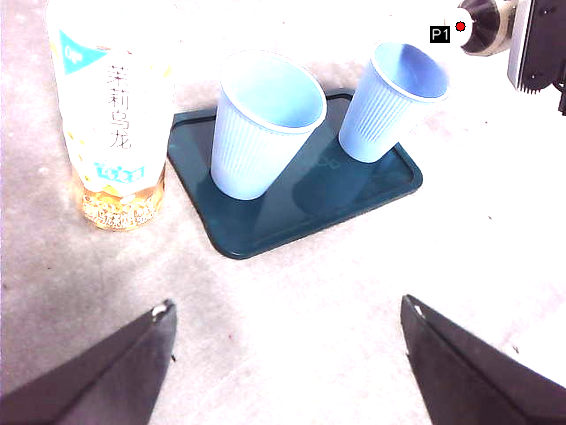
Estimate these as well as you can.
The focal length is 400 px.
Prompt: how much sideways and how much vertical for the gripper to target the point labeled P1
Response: Right by 139 millimetres, up by 98 millimetres

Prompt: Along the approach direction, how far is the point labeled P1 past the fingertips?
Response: About 259 millimetres

